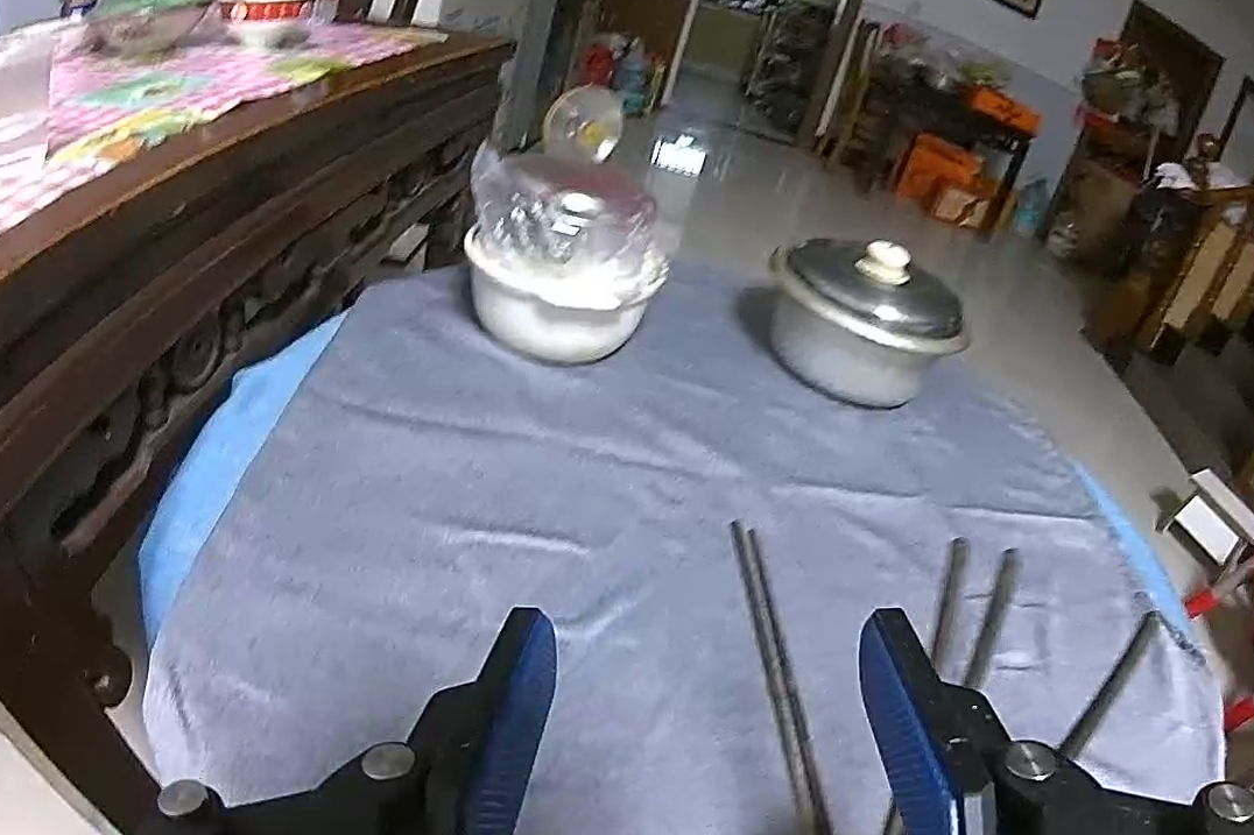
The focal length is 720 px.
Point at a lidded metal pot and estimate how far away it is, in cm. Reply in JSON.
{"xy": [867, 325], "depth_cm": 64.5}
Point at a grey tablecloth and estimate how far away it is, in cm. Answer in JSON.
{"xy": [587, 482], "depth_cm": 51.7}
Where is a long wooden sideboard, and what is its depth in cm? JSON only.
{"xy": [121, 203], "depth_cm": 27.4}
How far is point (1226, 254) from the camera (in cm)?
265.5
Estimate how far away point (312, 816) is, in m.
0.063
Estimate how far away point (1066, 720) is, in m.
0.449
